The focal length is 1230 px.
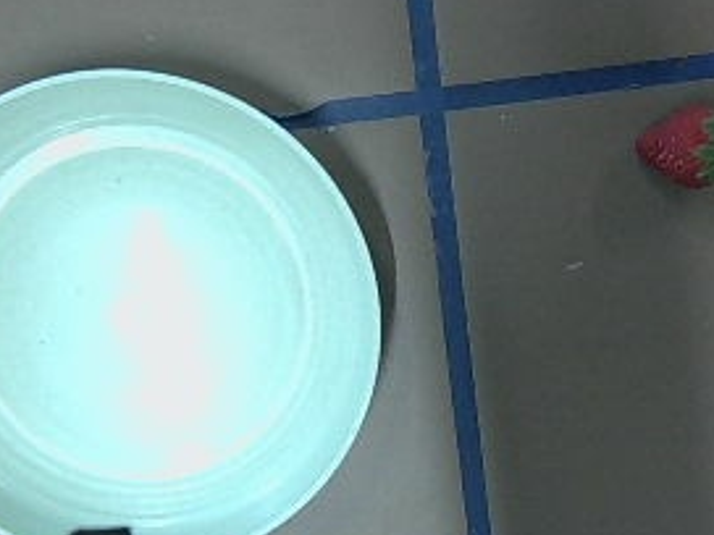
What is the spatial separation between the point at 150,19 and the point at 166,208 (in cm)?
7.3

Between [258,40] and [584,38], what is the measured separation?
0.415ft

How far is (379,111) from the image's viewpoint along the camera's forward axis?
0.482 metres

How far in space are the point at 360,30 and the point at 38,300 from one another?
0.166m

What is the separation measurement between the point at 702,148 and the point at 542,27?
0.078 meters

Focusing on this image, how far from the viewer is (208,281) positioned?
1.609 feet

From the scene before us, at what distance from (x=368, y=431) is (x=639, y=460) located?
11.3cm

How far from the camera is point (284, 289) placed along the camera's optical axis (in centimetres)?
48.9

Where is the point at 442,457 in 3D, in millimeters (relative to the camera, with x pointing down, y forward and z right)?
(79, 508, 35)

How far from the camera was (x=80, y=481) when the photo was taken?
0.504 metres

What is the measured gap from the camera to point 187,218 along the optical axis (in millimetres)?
486

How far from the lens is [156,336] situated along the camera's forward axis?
0.496 meters

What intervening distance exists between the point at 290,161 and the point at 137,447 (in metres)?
0.135

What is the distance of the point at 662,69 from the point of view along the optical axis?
0.476 m

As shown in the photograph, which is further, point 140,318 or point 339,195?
point 140,318

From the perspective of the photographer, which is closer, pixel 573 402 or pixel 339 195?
pixel 339 195

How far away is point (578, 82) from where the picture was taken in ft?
1.567

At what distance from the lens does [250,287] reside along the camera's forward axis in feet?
1.607

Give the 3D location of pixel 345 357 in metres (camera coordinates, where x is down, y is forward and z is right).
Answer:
(0.036, 0.485, -0.005)

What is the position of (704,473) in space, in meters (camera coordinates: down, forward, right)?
(0.086, 0.507, 0.145)
